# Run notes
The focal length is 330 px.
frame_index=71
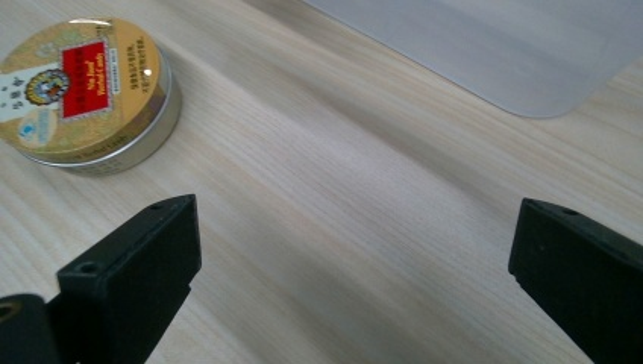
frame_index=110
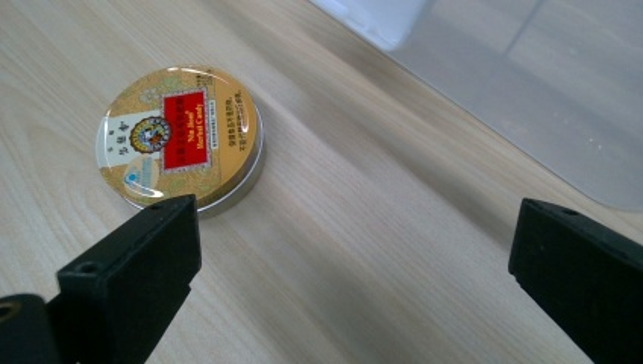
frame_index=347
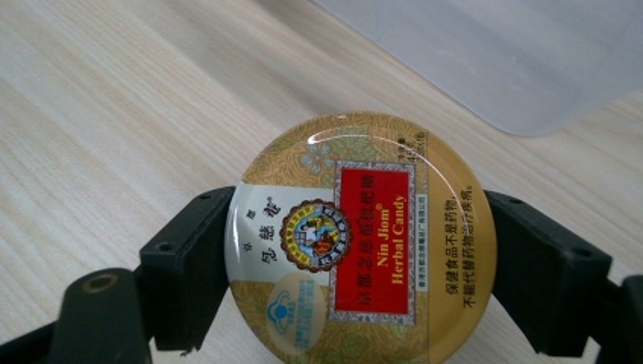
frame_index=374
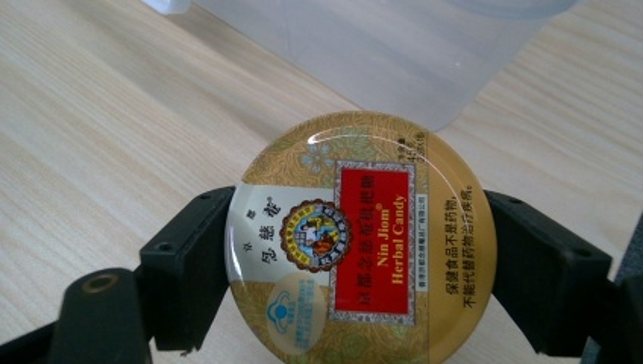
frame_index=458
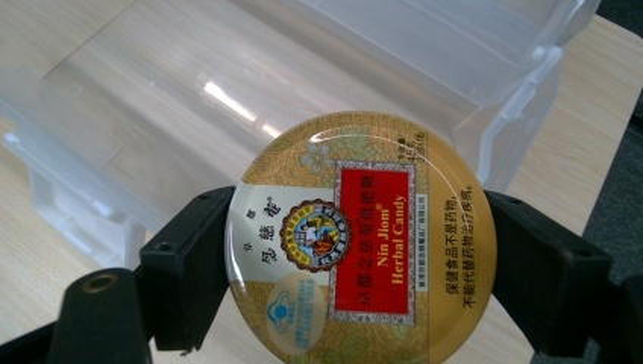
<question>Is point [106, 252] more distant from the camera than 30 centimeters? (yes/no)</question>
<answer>no</answer>
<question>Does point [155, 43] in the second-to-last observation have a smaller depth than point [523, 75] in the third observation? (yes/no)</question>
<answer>no</answer>
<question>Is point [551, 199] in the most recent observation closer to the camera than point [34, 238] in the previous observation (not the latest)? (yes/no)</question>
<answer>no</answer>
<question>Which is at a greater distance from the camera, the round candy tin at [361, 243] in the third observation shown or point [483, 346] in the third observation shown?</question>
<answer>point [483, 346] in the third observation shown</answer>
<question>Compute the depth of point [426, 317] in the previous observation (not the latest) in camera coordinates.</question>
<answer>7.5 centimeters</answer>
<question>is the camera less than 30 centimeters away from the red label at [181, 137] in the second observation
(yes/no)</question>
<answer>yes</answer>
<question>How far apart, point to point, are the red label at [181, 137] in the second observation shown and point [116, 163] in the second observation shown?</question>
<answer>2.8 centimeters</answer>
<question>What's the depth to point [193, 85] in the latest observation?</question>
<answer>26.9 centimeters</answer>
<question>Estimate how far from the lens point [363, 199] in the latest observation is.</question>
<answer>8.0 centimeters</answer>
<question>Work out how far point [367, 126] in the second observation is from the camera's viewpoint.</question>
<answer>16.7 centimeters</answer>
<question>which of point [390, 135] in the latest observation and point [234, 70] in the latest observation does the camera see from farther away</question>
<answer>point [234, 70] in the latest observation</answer>
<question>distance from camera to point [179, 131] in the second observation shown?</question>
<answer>14.1 centimeters</answer>
